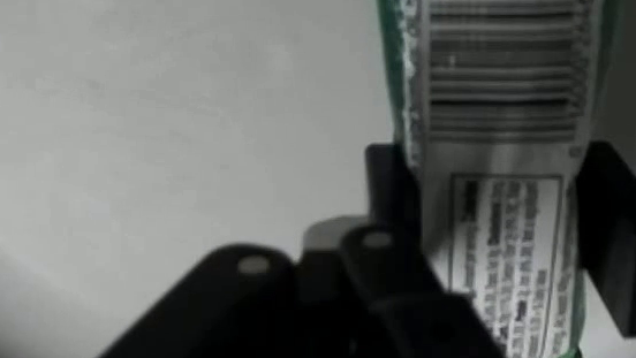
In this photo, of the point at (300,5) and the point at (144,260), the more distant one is the point at (144,260).
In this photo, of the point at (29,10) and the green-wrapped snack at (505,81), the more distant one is the point at (29,10).
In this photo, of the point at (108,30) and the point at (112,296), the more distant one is the point at (112,296).
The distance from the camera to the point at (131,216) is 230 millimetres.
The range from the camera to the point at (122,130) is 215 millimetres.
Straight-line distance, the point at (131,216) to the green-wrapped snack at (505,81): 125 millimetres.
